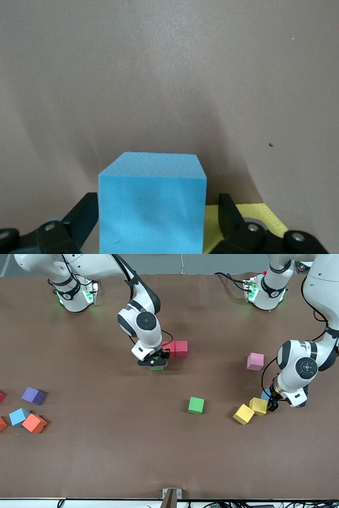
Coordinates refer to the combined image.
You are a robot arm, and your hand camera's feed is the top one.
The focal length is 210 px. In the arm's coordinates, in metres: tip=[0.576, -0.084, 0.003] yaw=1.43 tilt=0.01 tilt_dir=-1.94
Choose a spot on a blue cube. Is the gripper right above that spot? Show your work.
Blue cube: pixel (152, 207)
Going straight down, the gripper lands at: (158, 206)
Offset right in the image ≈ 0.001 m
Offset up in the image ≈ 0.024 m
Image right, in the arm's axes = (cos(yaw), sin(yaw)) = (cos(1.43), sin(1.43)) = (0.140, 0.990)
Image up, in the arm's axes = (-sin(yaw), cos(yaw)) = (-0.990, 0.140)
Move = offset right × image right + offset up × image up = 0.001 × (0.140, 0.990) + 0.024 × (-0.990, 0.140) = (-0.024, 0.004) m
Target = tip + move = (0.576, -0.084) + (-0.024, 0.004) = (0.552, -0.080) m
Distance to move = √((-0.024)² + 0.004²) = 0.024 m
Lined up (within 0.02 m)? 0.024 ≥ 0.02, so no
